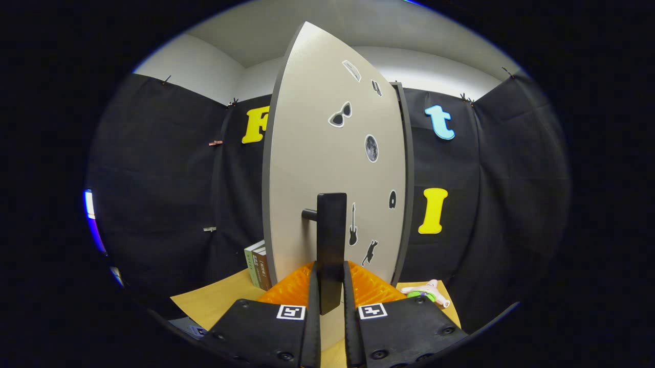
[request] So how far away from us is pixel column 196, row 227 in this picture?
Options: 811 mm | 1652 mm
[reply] 811 mm
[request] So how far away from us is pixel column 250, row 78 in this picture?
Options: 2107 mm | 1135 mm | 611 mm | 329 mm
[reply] 1135 mm
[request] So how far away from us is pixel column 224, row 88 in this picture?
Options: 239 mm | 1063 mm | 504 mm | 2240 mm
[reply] 1063 mm
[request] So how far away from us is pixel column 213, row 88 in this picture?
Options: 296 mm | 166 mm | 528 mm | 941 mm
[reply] 941 mm
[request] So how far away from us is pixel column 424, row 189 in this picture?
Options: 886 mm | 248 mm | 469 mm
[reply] 886 mm
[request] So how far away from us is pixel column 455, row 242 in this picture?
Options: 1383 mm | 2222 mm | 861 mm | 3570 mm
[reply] 861 mm
